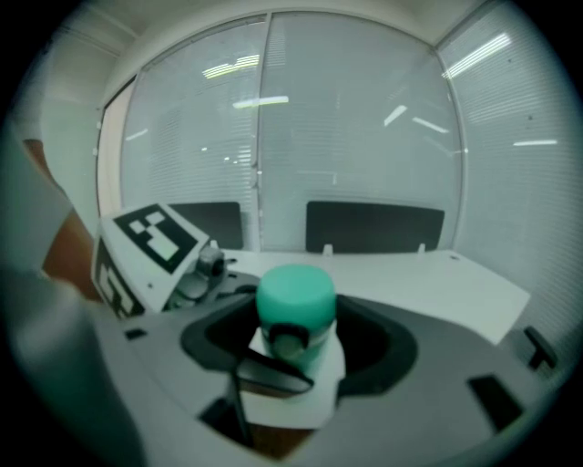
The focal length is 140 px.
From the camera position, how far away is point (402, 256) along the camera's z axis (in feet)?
1.92

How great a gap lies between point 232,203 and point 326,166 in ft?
1.52

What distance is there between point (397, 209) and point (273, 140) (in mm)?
663

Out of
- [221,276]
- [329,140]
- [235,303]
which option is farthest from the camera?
[329,140]

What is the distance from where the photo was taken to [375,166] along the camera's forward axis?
0.55m

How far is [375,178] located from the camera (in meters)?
0.57

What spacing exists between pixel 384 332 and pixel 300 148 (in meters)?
0.66

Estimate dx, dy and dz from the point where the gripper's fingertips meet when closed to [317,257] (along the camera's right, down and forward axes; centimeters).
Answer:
(11.6, 7.6, 50.8)

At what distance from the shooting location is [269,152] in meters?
0.57

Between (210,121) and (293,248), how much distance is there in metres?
0.79

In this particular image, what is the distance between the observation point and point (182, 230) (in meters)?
0.10

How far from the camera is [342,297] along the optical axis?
0.08m

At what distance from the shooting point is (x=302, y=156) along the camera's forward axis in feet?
1.86

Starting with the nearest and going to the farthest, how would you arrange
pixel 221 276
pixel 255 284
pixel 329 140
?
pixel 221 276 < pixel 255 284 < pixel 329 140

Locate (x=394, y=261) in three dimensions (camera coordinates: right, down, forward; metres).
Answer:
(0.473, 0.149, 0.547)

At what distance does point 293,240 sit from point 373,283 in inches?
15.39

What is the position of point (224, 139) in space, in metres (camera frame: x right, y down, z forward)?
(-0.339, -0.443, 0.557)

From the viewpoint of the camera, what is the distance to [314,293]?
0.08m

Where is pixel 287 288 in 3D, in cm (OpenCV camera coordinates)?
(-0.4, 3.7, 8.2)

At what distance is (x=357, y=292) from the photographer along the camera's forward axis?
382 millimetres

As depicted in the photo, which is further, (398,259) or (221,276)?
(398,259)

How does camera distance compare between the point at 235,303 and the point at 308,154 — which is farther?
the point at 308,154

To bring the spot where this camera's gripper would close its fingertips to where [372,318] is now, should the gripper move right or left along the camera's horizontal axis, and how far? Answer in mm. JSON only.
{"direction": "right", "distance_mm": 45}

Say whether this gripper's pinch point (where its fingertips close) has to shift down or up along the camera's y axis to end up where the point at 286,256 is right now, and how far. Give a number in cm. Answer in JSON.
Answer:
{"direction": "down", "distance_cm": 7.4}

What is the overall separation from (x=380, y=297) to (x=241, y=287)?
40.7 cm

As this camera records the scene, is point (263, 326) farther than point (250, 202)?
No

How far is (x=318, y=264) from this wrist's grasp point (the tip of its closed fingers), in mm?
471
